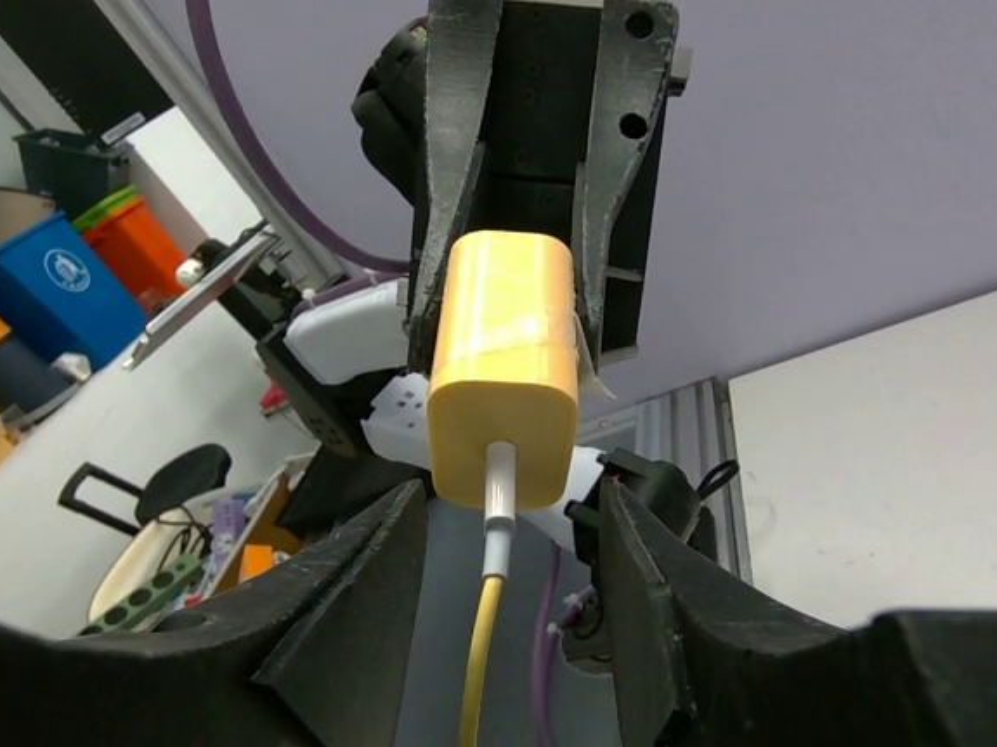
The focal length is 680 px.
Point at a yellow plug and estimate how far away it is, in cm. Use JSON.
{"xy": [507, 359], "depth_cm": 11.8}
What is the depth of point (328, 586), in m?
0.087
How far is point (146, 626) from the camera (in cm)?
114.0
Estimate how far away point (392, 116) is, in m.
0.283
